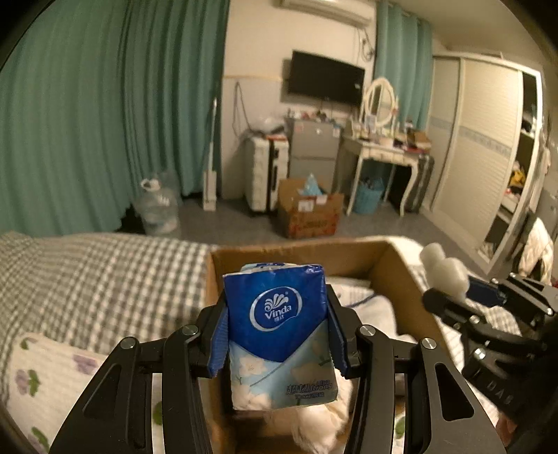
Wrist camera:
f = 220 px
depth of the blue Vinda tissue pack
0.3 feet
Say the depth of point (257, 242).
5.0 feet
Which one is closer up, the open cardboard box at (390, 260) or point (134, 185)?
the open cardboard box at (390, 260)
Where in the image do you see the dressing table, and how far from the camera (in feet)?
(384, 153), 5.3 feet
Find the grey checked blanket. Give the pixel, then the depth in feet.
(105, 272), 0.9 feet
